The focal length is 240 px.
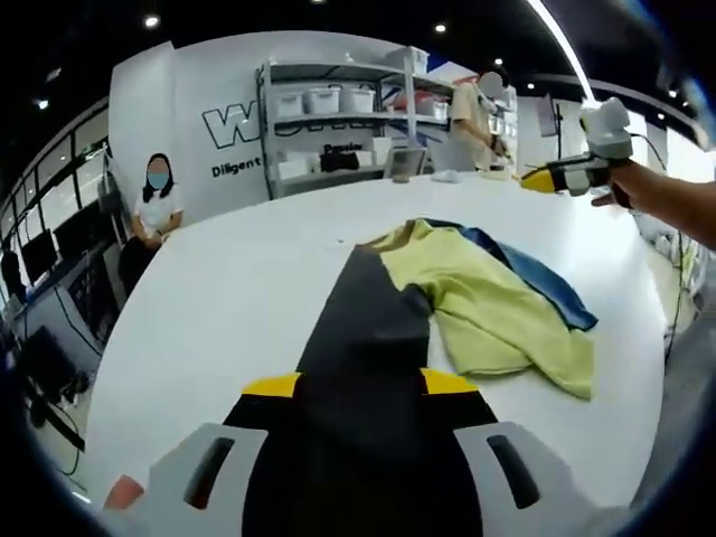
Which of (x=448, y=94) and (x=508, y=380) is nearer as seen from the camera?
(x=508, y=380)

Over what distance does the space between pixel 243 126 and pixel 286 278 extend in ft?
7.860

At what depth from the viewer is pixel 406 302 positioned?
24.2 cm

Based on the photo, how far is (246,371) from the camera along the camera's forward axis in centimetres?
19.7

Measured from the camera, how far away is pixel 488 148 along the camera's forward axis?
54.91 inches

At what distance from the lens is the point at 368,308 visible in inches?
10.24

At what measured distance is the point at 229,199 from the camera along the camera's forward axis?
2118mm

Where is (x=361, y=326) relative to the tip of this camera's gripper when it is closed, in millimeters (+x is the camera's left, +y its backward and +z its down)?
(-1, -108, 7)

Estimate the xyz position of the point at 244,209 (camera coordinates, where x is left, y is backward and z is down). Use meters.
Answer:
(0.456, -0.811, -0.224)

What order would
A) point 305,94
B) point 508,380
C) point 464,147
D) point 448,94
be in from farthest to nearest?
1. point 448,94
2. point 305,94
3. point 464,147
4. point 508,380

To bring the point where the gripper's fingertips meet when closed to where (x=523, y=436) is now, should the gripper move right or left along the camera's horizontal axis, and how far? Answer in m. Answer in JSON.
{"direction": "right", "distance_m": 0.053}

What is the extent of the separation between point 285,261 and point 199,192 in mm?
2272

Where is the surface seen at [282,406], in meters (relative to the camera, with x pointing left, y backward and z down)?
(0.030, -0.073, 0.051)

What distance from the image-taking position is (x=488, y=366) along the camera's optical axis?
0.567 feet

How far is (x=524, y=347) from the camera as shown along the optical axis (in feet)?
0.571

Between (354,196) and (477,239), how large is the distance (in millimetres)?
509

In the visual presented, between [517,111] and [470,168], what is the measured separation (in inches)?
165.72

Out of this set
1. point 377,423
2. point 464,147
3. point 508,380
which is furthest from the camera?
point 464,147

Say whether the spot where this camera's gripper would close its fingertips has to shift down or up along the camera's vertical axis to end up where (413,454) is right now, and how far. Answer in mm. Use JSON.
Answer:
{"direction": "down", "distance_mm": 74}

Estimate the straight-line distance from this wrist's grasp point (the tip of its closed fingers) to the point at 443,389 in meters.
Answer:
0.052

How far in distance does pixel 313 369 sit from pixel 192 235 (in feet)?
2.278

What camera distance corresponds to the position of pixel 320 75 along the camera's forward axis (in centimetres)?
185.6

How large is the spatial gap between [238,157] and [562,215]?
2599 millimetres

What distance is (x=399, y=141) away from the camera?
8.111ft

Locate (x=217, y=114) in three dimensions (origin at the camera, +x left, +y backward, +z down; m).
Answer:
(1.465, -1.674, -1.542)

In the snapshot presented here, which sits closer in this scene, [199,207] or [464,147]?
[464,147]

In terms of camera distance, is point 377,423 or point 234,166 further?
point 234,166
